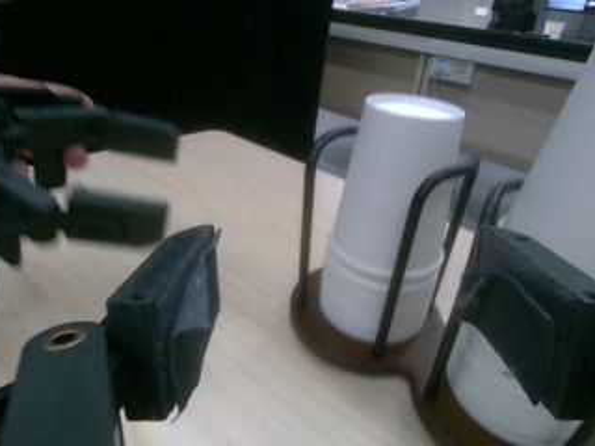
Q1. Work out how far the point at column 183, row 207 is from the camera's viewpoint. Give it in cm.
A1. 41.4cm

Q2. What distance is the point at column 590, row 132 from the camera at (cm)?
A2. 14.8cm

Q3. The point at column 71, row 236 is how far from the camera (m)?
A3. 0.172m

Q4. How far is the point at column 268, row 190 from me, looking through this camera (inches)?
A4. 18.2in

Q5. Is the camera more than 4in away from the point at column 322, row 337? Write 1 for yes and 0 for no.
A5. 1

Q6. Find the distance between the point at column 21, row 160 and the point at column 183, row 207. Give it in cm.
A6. 20.7cm

